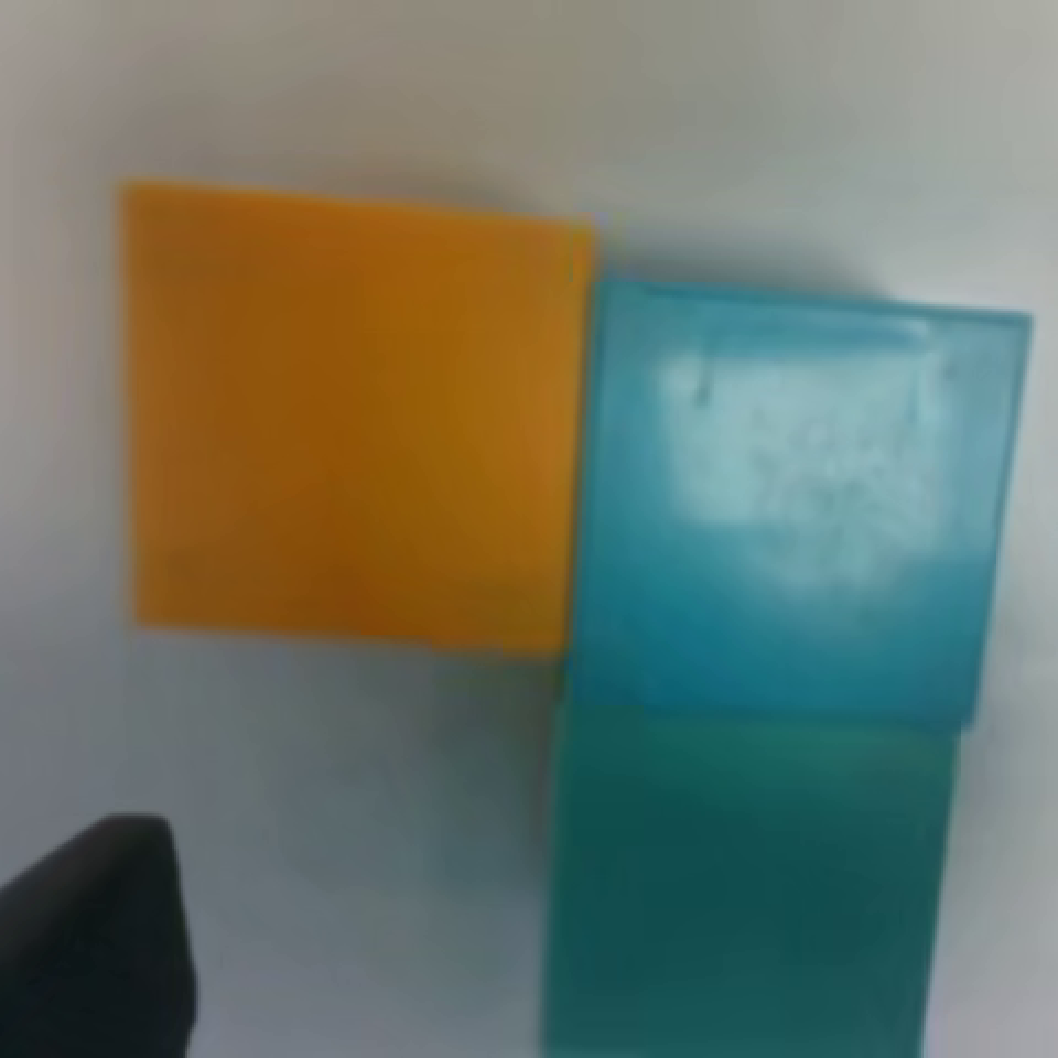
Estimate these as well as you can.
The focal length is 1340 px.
[request] If each half of the frame held a separate inventory, which half's inventory, right or left, would be missing the blue block seen at (799, 508)?
[reply] left
[request] A person faces the camera. To push the orange block seen at (358, 419) toward the blue block seen at (799, 508), which way should they slide it, their right or left?
[reply] left
[request] Project the centers of the teal-green block seen at (741, 880) and the orange block seen at (358, 419) onto the image's horizontal axis. Which end of the resulting interval, right or left, comes from the orange block seen at (358, 419)?
[reply] left
